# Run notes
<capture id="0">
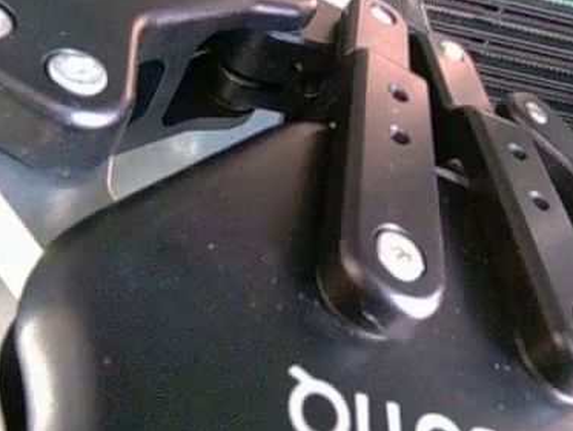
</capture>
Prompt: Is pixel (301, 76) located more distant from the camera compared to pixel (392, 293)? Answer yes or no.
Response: yes

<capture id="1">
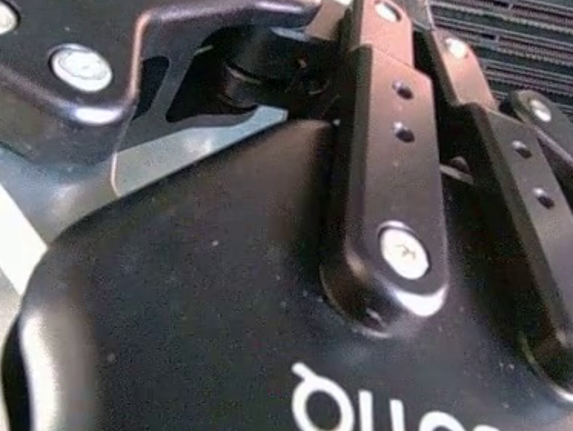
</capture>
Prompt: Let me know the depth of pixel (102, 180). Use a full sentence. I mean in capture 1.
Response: The camera is separated from pixel (102, 180) by 7.3 cm.

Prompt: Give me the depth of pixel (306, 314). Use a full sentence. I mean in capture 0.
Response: The distance between the lens and pixel (306, 314) is 6.1 cm.

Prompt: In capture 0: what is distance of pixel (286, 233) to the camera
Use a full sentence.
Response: Relative to the camera, pixel (286, 233) sits at a depth of 6.8 cm.

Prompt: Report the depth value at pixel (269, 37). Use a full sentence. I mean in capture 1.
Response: Pixel (269, 37) lies at roughly 10.1 cm from the camera.

